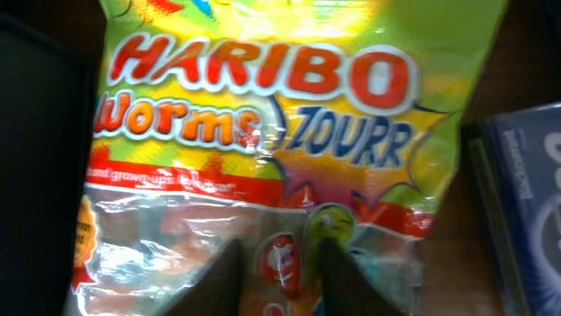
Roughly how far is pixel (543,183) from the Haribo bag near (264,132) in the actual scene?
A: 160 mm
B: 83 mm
B
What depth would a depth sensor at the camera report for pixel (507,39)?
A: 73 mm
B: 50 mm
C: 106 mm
C
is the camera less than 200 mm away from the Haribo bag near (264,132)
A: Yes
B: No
A
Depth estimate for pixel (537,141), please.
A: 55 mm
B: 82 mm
B
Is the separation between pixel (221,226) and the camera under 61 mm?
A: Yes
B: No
B
